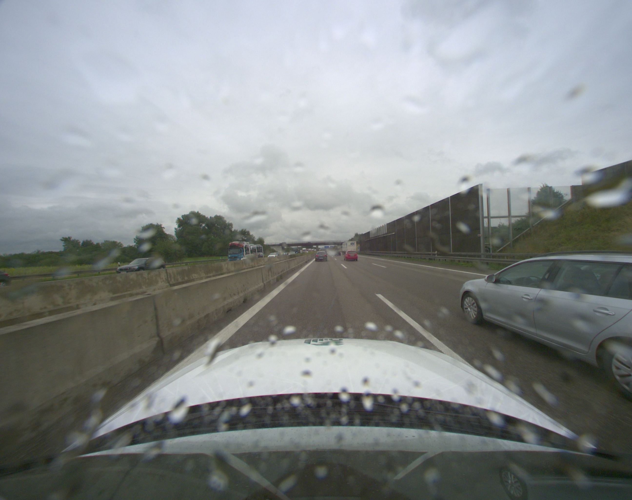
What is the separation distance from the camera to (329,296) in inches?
301

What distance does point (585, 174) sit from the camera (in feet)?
74.2

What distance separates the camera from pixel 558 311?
3033mm

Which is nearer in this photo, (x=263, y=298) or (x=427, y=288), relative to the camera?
(x=263, y=298)

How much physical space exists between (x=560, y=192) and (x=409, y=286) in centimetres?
3239

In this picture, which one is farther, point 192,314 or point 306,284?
point 306,284

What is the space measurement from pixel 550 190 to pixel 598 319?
3655 centimetres

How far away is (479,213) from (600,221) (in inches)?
301

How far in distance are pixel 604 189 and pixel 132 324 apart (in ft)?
111

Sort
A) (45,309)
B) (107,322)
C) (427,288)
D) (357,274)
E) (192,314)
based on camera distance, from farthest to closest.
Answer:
(357,274)
(427,288)
(45,309)
(192,314)
(107,322)

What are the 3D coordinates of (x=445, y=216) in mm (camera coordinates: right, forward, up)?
(14417, 27316, 3608)

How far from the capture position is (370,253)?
66.8 meters

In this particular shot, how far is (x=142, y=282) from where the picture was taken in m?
8.41

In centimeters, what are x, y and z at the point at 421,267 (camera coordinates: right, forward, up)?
(808, 1889, -152)

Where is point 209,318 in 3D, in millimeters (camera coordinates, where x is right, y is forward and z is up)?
(-2349, 4985, -1463)

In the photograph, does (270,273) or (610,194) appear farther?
(610,194)

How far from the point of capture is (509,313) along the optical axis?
12.3 ft

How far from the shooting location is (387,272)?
15777 mm

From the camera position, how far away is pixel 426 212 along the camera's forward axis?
32.2 meters

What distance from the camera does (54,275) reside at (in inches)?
792

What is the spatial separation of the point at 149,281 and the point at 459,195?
2659 centimetres

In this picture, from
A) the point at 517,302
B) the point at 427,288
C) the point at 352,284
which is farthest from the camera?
the point at 352,284

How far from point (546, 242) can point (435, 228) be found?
12.3 m
